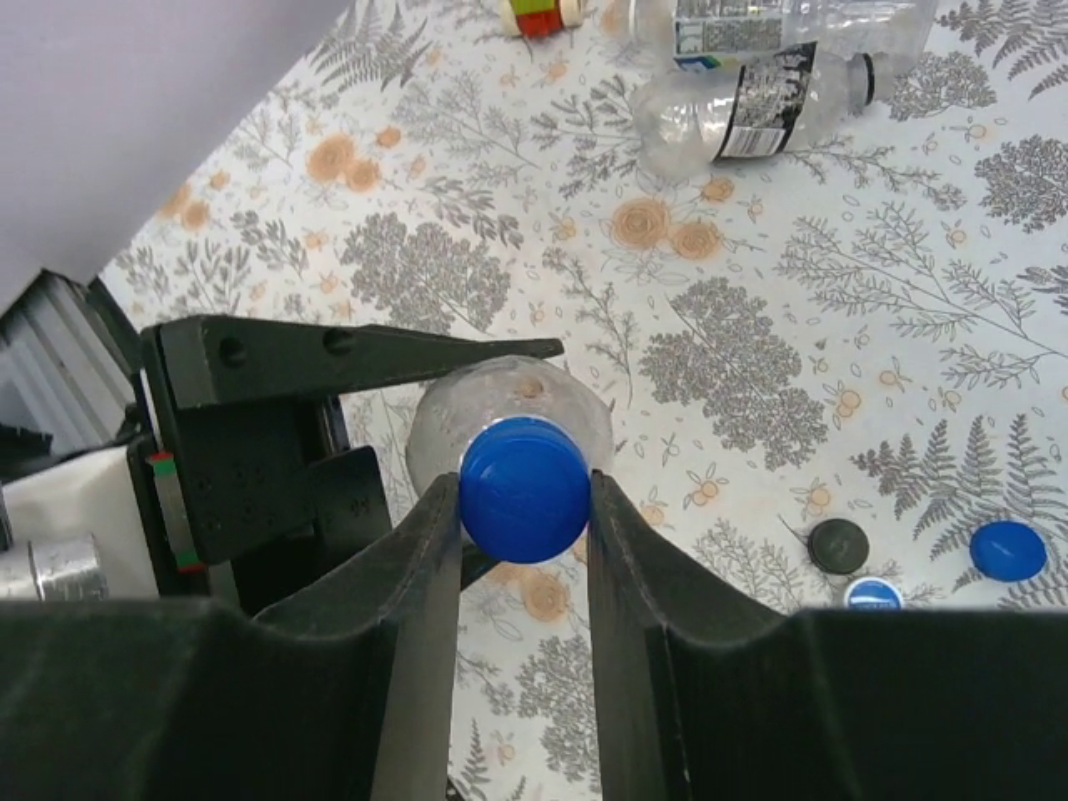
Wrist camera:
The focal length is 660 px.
If the black cap at pixel (840, 549) and the blue bottle cap at pixel (524, 474) traded places in a tray, with the black cap at pixel (840, 549) moving to where the blue bottle cap at pixel (524, 474) is, which way in the image would the black cap at pixel (840, 549) move, right or left?
Left.
If the camera may only move in a straight line, which of the black cap at pixel (840, 549) or the blue bottle cap at pixel (524, 474) is the longer trip to bump?
The black cap.
Would an on-camera flash light the blue bottle cap at pixel (524, 474) more strongly than the black cap at pixel (840, 549)?
Yes.
